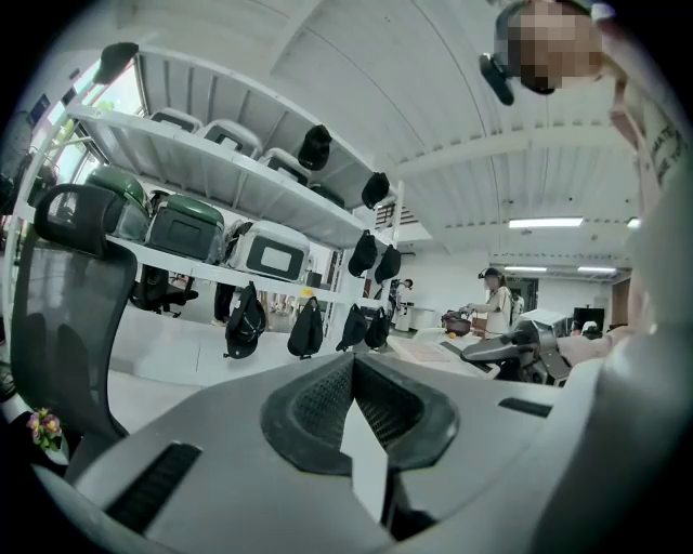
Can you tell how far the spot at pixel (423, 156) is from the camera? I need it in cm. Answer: 174.0
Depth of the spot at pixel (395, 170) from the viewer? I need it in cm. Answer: 207.0
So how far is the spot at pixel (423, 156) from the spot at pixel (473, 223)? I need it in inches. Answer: 81.9
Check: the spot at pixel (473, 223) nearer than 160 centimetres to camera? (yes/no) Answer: No.
